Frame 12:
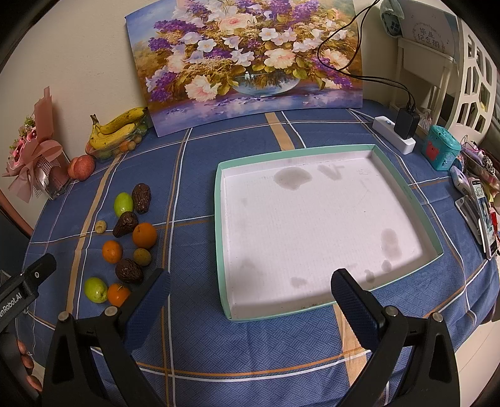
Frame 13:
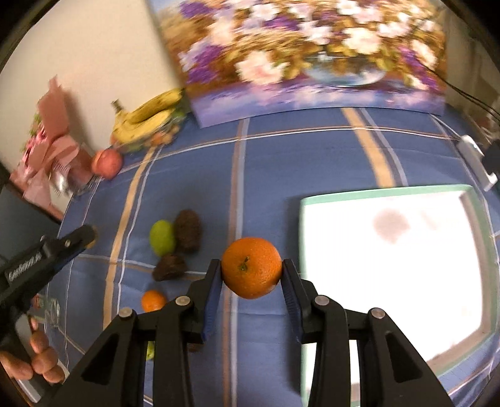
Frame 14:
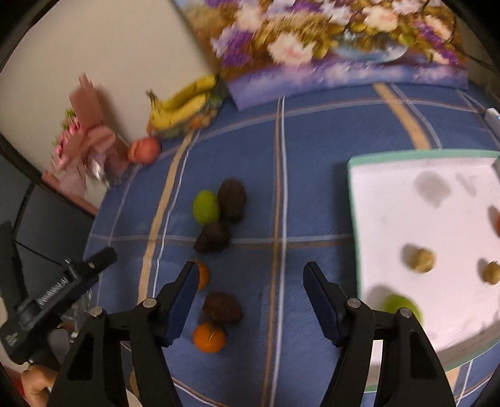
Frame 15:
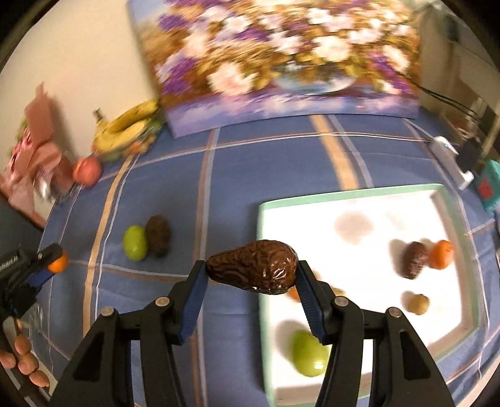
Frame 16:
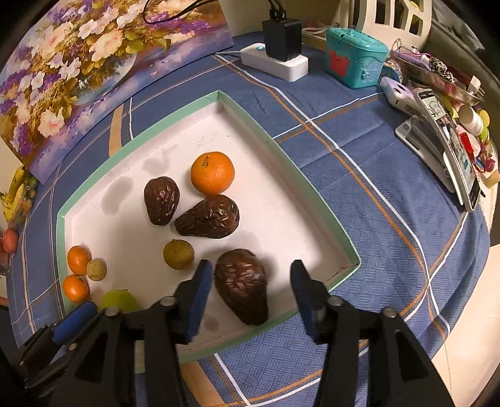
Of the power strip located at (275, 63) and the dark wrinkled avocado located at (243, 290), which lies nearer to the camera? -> the dark wrinkled avocado
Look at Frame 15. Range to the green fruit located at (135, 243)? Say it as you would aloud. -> twenty-three centimetres
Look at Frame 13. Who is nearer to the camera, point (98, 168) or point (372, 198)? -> point (372, 198)
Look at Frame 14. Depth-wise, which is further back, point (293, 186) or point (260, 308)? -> point (293, 186)
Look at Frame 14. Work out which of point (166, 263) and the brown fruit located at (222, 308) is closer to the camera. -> the brown fruit located at (222, 308)
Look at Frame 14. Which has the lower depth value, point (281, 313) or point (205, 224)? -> point (281, 313)
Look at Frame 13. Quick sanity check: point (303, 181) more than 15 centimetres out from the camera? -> yes
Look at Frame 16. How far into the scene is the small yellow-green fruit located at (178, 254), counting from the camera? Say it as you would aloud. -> fourteen centimetres
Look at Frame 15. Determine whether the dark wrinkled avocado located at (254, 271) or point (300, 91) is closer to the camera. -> the dark wrinkled avocado located at (254, 271)
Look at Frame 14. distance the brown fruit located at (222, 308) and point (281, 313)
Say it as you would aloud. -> six centimetres
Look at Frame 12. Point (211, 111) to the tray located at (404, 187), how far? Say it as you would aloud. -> forty-six centimetres
